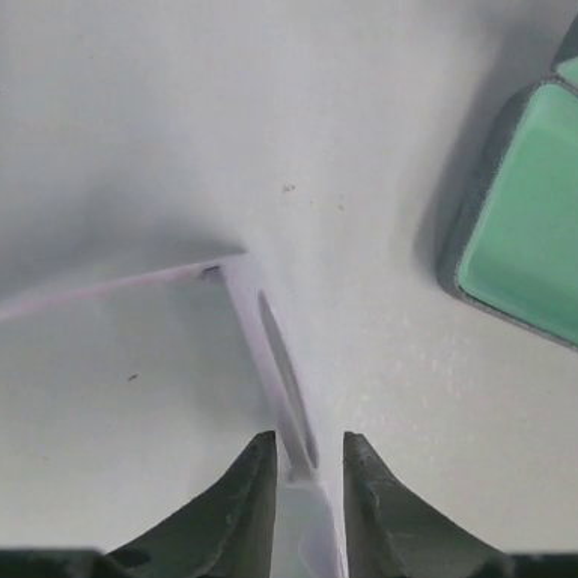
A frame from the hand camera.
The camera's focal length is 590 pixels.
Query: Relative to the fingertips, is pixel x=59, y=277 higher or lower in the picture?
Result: In the picture, pixel x=59, y=277 appears higher than the fingertips.
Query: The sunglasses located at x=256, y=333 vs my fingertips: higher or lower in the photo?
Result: The sunglasses located at x=256, y=333 is higher in the photo.
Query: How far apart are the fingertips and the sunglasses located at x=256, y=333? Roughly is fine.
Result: Around 4 centimetres, I'd say.
